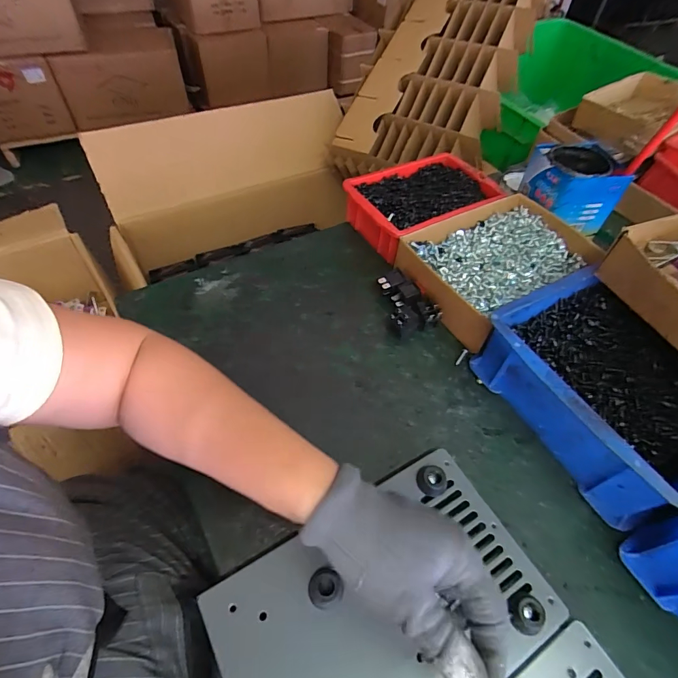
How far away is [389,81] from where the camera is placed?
820 millimetres

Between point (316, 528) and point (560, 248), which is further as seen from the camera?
point (560, 248)

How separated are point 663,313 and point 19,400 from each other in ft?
1.623

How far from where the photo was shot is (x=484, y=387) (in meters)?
0.426

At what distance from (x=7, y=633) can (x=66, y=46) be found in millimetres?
2256

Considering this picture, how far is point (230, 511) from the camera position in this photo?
336mm

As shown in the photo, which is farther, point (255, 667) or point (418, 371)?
point (418, 371)

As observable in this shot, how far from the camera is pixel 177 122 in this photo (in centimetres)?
78.8

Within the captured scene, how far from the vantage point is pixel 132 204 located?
2.451ft

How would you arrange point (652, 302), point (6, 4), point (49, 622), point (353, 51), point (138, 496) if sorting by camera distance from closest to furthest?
1. point (49, 622)
2. point (652, 302)
3. point (138, 496)
4. point (6, 4)
5. point (353, 51)

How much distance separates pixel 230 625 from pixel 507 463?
0.267 metres

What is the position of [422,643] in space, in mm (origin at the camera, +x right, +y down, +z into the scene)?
(44, 160, 212)

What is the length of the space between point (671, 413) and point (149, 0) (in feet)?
9.018

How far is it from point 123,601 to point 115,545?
46 mm

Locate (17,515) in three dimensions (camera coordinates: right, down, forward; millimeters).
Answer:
(-165, 90, 207)

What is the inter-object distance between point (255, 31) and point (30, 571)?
256.1 cm

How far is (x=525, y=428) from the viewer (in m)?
0.398

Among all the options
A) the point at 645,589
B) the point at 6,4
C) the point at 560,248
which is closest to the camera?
the point at 645,589

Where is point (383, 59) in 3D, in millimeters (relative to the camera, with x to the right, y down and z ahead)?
(92, -573, 827)

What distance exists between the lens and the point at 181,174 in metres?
0.781

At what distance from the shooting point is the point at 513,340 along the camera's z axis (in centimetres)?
36.0

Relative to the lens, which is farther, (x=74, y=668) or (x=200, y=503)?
(x=200, y=503)

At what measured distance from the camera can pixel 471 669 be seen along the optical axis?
20.9cm
